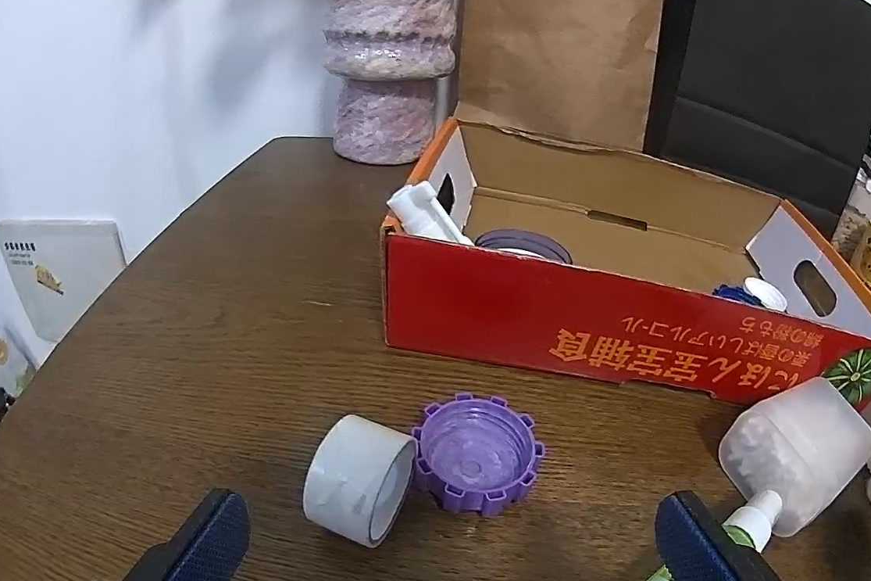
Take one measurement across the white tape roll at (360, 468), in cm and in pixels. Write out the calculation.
Real size ≈ 4.0 cm
Opposite edges: (336, 533), (380, 425)
Size in the image = √((380 - 336)² + (533 - 425)²) = 117 px
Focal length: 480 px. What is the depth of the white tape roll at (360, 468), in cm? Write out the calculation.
Distance = focal length × real size / size in the image = 480 × 4.0 / 117 = 16.4 cm
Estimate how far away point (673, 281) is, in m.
0.344
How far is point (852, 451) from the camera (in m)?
0.178
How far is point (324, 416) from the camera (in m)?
0.218
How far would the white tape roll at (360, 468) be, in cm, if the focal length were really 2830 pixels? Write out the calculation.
Distance = focal length × real size / size in the image = 2830 × 4.0 / 117 = 96.8 cm
